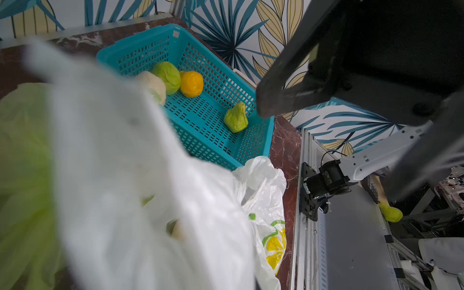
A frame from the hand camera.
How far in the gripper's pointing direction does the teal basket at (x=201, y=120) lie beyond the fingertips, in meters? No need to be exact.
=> About 0.37 meters
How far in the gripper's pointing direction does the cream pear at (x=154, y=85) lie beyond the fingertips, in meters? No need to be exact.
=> About 0.29 meters
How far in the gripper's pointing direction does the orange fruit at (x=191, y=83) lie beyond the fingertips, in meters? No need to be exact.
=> About 0.38 meters
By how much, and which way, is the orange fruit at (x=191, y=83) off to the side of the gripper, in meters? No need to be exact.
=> Left: 0.10 meters
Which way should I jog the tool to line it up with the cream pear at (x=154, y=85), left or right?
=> Left
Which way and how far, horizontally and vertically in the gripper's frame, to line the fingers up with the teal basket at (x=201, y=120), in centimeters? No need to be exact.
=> Left: 8 centimeters, down: 6 centimeters
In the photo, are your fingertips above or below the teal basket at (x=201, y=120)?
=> Below
